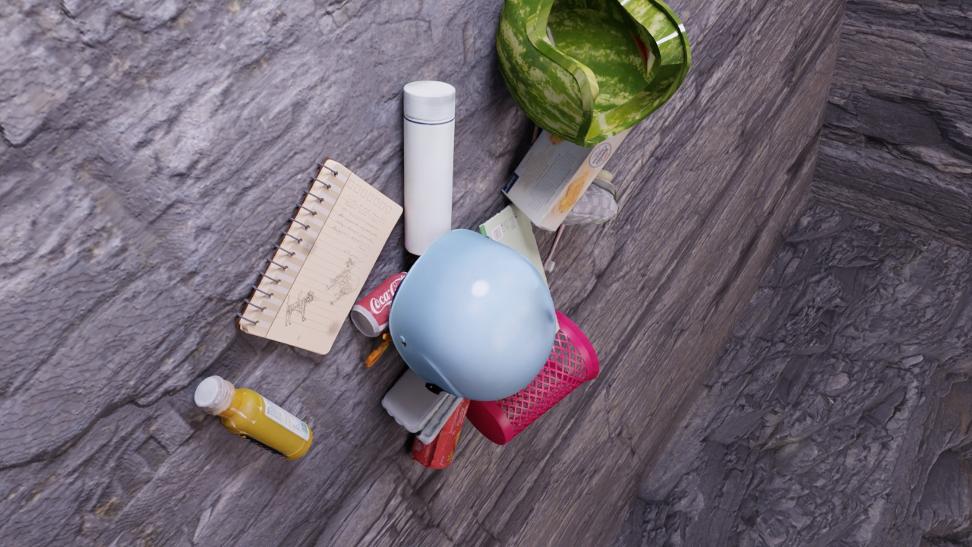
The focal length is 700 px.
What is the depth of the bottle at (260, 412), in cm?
84.5
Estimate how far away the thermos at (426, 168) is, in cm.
92.4
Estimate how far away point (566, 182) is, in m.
1.078
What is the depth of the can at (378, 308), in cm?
96.9
